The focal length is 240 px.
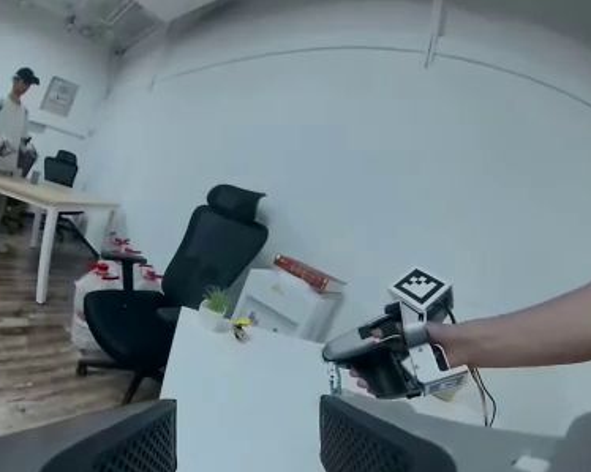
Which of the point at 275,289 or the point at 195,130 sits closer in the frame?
the point at 275,289

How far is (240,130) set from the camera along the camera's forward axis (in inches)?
60.15

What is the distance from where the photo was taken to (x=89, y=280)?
99.5 cm

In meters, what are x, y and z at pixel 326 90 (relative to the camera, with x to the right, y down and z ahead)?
(0.190, -0.819, 1.302)

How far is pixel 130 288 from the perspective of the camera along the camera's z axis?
1.072m

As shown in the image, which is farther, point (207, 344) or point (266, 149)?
point (266, 149)

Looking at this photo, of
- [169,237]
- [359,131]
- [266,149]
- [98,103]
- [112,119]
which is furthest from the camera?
[98,103]

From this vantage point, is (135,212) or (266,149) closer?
(266,149)

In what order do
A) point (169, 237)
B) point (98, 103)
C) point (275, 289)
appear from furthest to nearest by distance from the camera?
point (98, 103) > point (169, 237) > point (275, 289)

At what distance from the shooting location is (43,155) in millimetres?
2589

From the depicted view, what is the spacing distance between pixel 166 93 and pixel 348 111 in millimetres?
1960

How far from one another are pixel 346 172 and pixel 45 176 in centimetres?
369.9

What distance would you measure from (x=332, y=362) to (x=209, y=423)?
0.610 feet

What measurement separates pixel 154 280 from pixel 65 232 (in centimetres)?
272.1

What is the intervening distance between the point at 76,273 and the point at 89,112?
317.3cm

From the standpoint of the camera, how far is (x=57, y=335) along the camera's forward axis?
36.28 inches

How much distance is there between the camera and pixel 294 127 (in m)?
1.345

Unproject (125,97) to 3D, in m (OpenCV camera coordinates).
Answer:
(-2.234, -2.055, 2.680)

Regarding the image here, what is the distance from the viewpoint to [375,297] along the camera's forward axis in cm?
100.3

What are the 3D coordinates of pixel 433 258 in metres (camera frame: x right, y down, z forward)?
(0.564, 0.075, 0.937)

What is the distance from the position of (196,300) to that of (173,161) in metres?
1.301

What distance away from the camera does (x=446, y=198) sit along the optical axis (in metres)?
0.959

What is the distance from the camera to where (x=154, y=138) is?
2036 mm
